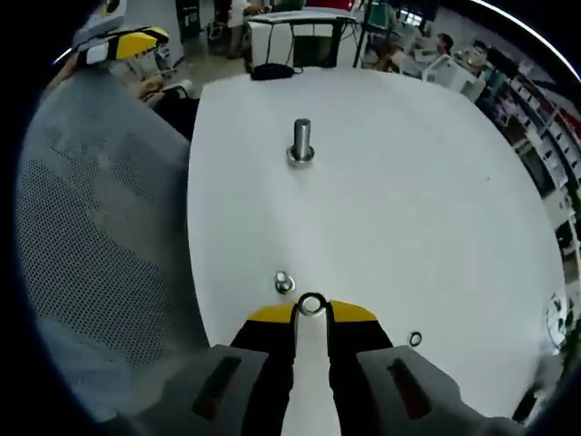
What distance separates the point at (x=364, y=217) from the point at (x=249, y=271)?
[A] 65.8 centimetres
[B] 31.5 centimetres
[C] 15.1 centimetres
C

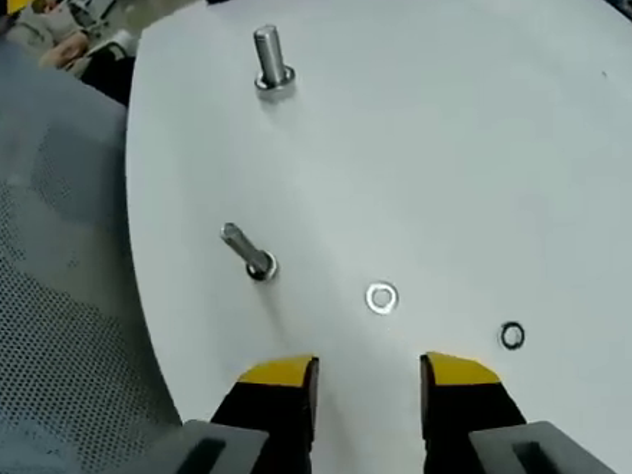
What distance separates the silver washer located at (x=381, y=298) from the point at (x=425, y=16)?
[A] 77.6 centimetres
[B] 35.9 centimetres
B

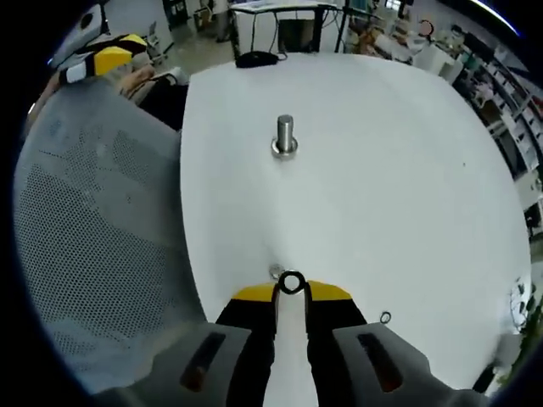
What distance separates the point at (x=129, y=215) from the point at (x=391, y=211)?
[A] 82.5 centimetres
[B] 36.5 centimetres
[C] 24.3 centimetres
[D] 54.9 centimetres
B

